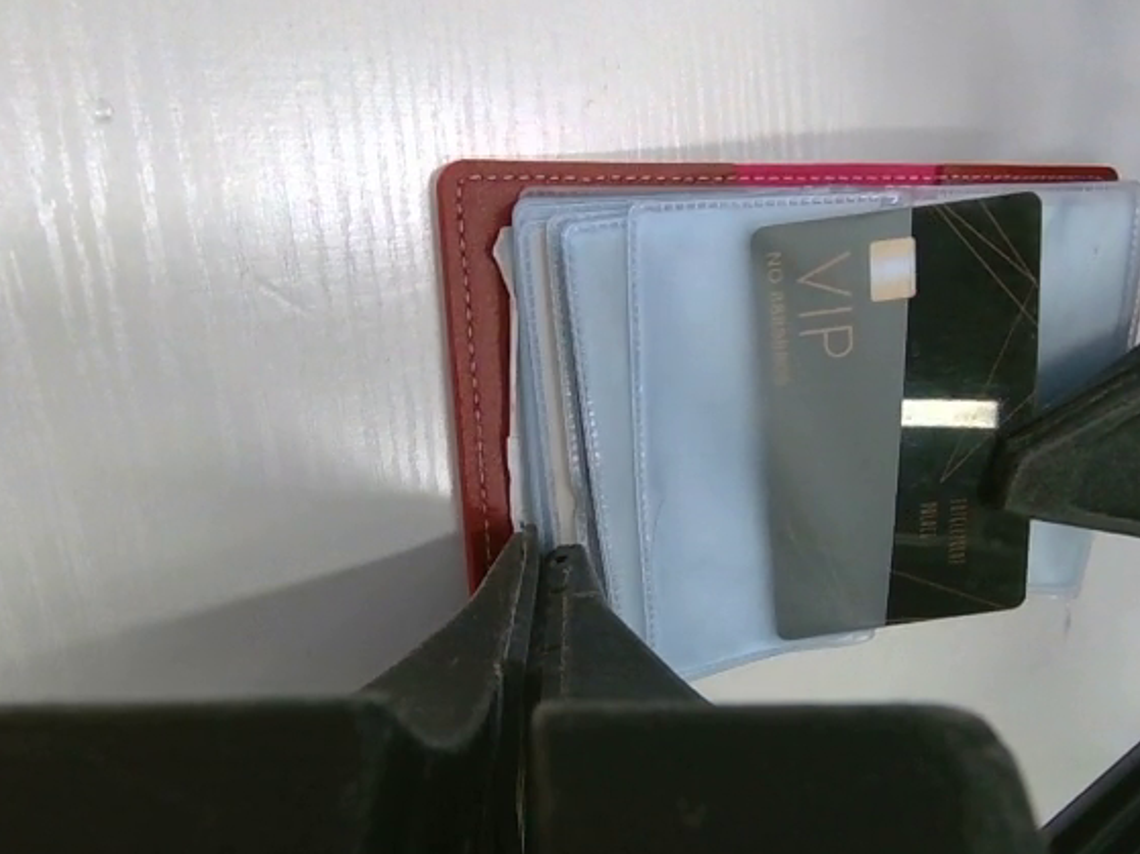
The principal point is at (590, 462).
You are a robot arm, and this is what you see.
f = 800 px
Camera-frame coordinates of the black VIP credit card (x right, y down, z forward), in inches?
2.3, -1.1, 5.8
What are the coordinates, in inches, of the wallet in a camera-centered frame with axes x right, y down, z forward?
0.2, -0.4, 5.7
